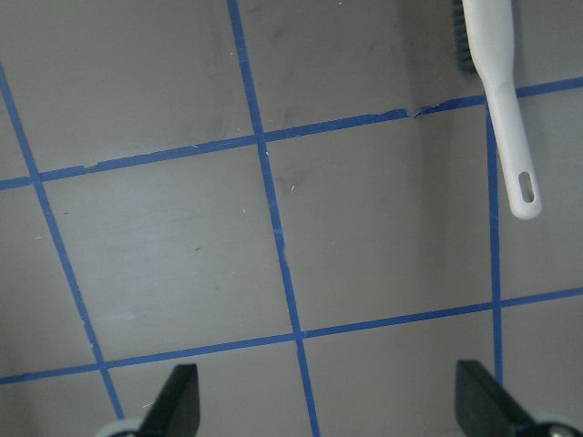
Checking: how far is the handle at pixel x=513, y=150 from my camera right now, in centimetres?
The depth is 36.7 centimetres.
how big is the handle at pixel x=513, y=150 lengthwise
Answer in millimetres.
Maybe 119 millimetres.
